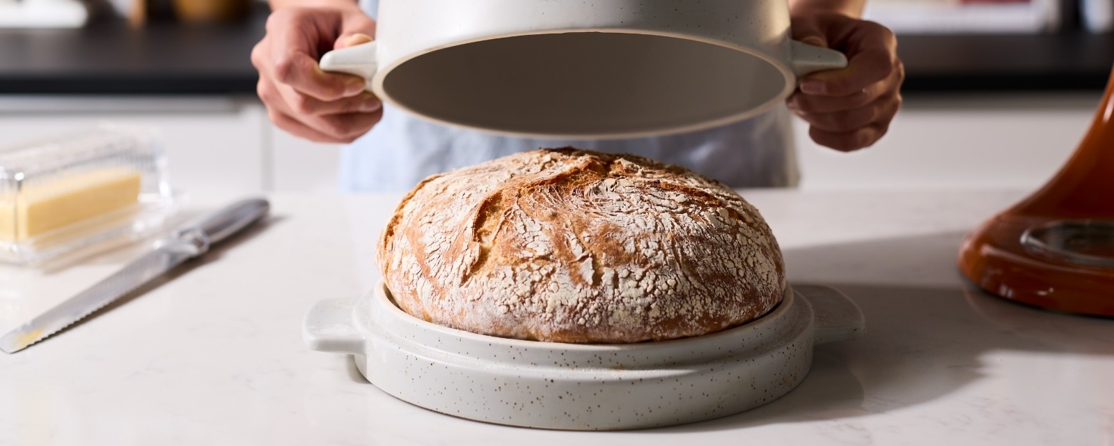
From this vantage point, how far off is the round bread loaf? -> 79.0 centimeters
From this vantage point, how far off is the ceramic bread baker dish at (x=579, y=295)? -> 77.8 centimeters
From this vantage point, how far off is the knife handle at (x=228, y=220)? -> 117.4 centimeters
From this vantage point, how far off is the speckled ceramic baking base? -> 78.1 centimeters
